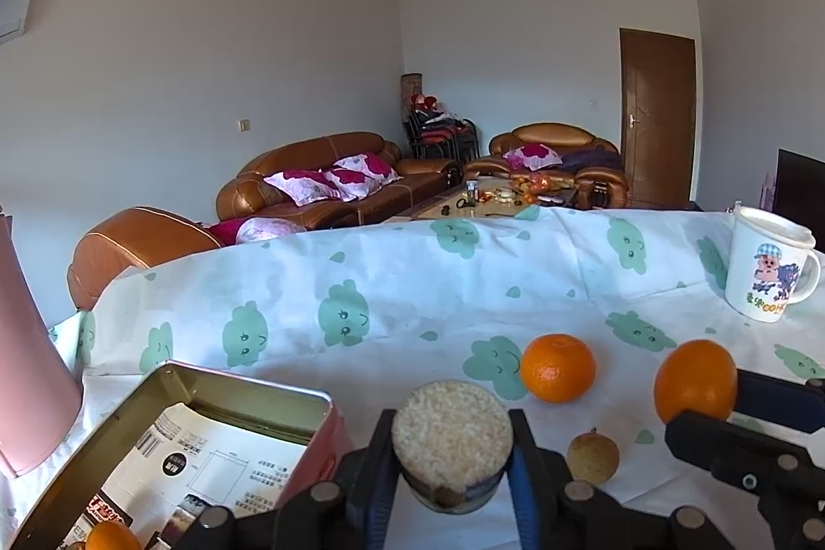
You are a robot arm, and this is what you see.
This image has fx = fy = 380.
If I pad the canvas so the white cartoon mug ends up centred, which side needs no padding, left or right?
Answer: Left.
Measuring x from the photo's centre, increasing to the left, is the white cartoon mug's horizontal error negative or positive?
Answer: Negative.
